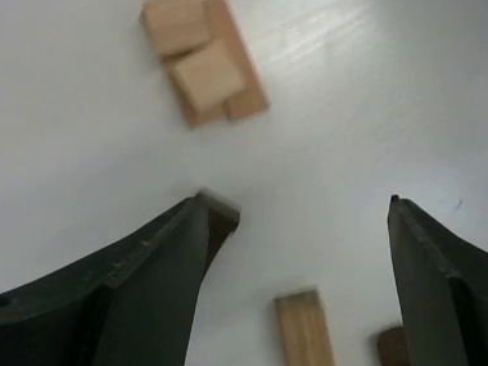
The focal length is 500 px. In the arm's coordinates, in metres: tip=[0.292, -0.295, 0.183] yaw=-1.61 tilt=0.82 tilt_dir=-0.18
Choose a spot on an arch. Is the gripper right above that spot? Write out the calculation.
Arch: pixel (220, 217)
Where the gripper would land: (264, 157)
Gap right in the image ≈ -0.029 m
Gap up in the image ≈ -0.035 m
Image right, in the arm's axes = (cos(yaw), sin(yaw)) = (cos(-1.61), sin(-1.61)) = (-0.039, -0.999)
Image up, in the arm's axes = (-sin(yaw), cos(yaw)) = (0.999, -0.039)
Move = gap right × image right + gap up × image up = -0.029 × (-0.039, -0.999) + (-0.035) × (0.999, -0.039) = (-0.034, 0.030) m
Goal = tip + move = (0.292, -0.295) + (-0.034, 0.030) = (0.258, -0.265) m
Length of the move = √((-0.034)² + 0.030²) = 0.045 m
Lined up (within 0.02 m)? 0.045 ≥ 0.02, so no
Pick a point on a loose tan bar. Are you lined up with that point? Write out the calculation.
Loose tan bar: pixel (306, 343)
Where the gripper would land: (264, 157)
Gap right in the image ≈ 0.022 m
Gap up in the image ≈ -0.114 m
Image right, in the arm's axes = (cos(yaw), sin(yaw)) = (cos(-1.61), sin(-1.61)) = (-0.039, -0.999)
Image up, in the arm's axes = (-sin(yaw), cos(yaw)) = (0.999, -0.039)
Move = gap right × image right + gap up × image up = 0.022 × (-0.039, -0.999) + (-0.114) × (0.999, -0.039) = (-0.115, -0.018) m
Goal = tip + move = (0.292, -0.295) + (-0.115, -0.018) = (0.177, -0.313) m
Length of the move = √((-0.115)² + (-0.018)²) = 0.116 m
Lined up (within 0.02 m)? 0.116 ≥ 0.02, so no
